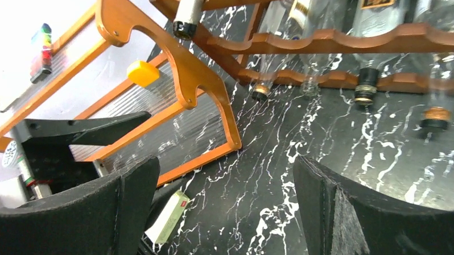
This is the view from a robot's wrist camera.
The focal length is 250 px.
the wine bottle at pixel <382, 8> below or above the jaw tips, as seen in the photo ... above
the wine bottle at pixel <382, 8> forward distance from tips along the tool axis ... 11.6 in
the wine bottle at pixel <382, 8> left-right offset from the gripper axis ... 8.9 in to the right
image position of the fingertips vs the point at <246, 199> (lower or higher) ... higher
